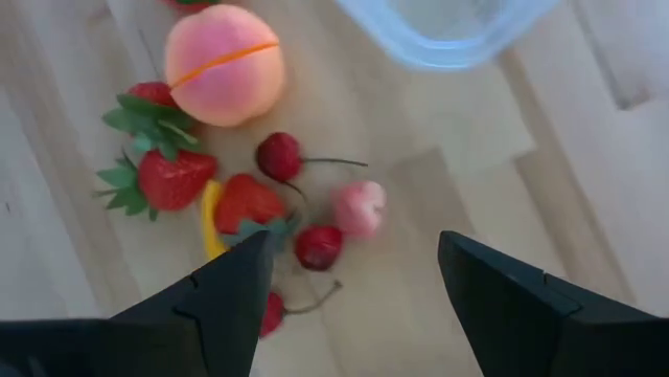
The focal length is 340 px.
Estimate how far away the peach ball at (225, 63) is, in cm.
14.7
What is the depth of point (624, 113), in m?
0.167
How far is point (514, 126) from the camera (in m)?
0.170
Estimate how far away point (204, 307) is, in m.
0.060
